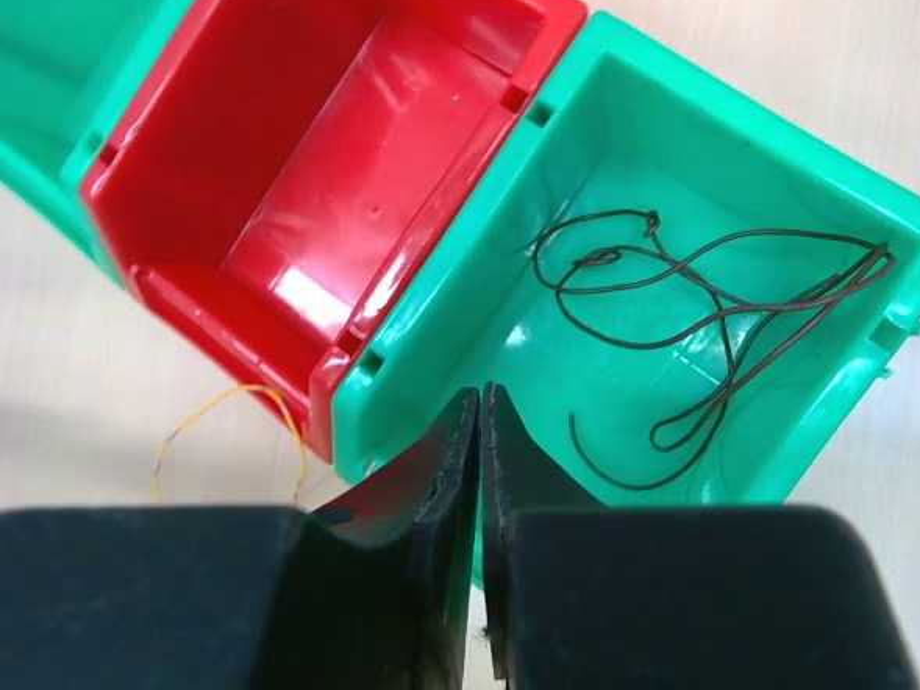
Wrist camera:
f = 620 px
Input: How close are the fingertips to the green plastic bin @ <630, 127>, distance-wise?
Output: 0.119 metres.
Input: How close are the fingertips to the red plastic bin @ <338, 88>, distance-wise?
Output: 0.191 metres.
